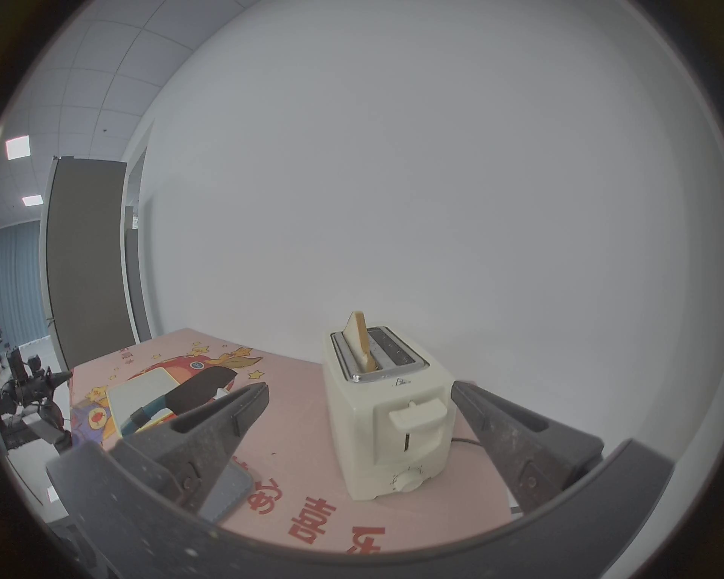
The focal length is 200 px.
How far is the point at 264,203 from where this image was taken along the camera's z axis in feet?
1.61

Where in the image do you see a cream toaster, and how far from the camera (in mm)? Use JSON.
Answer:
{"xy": [384, 411], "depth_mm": 153}

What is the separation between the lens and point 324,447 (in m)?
0.25

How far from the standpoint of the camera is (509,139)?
0.28 m

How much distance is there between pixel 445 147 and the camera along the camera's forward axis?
33.1 cm

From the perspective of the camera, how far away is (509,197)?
0.31 m

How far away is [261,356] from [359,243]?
44.5 cm

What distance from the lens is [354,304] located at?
44.7 cm

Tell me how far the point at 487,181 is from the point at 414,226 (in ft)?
0.58

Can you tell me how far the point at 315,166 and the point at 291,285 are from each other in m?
0.31

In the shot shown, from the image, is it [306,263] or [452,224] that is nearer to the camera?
[452,224]

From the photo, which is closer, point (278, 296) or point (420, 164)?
point (420, 164)

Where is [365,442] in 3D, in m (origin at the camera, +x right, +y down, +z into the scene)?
(0.004, 0.139, 0.149)

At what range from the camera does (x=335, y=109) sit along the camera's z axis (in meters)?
0.38

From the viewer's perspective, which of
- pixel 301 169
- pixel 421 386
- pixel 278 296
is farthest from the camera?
pixel 278 296

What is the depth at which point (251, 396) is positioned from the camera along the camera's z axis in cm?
7.9

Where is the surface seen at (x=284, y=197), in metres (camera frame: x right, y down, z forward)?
(-0.201, -0.239, 0.466)

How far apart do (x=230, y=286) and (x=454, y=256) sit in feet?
2.17
